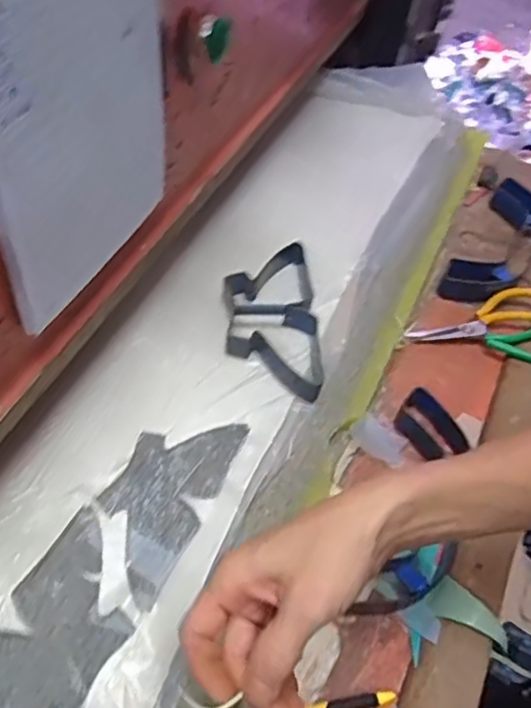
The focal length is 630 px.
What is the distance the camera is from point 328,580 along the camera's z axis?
348mm

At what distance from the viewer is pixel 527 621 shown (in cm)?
150.6

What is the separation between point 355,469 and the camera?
0.620 m

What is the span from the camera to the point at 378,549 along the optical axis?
0.364 metres

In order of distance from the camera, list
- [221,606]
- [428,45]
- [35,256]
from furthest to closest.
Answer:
[428,45]
[35,256]
[221,606]

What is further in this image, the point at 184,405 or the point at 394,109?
the point at 394,109

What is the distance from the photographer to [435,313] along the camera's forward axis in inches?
30.31

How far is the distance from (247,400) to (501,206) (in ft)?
1.631

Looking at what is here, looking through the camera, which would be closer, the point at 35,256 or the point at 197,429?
the point at 35,256

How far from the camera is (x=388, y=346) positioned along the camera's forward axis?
2.282ft

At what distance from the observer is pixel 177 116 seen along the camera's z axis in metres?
0.564

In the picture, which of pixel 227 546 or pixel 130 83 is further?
pixel 227 546

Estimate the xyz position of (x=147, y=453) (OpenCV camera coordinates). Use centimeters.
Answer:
(-10.9, 9.1, 57.5)

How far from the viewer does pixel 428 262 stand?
85.1 centimetres

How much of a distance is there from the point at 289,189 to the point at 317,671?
0.685 metres

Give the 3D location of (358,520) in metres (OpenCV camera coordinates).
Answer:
(0.053, 0.095, 0.367)

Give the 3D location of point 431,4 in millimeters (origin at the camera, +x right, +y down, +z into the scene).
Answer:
(287, -607, 1067)

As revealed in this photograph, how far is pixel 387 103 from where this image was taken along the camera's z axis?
95.1cm

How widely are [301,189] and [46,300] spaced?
1.988ft

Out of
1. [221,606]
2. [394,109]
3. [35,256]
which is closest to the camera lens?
[221,606]

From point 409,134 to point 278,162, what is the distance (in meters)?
0.204

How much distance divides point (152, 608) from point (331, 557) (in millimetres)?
209

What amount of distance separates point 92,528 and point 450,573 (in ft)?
1.021
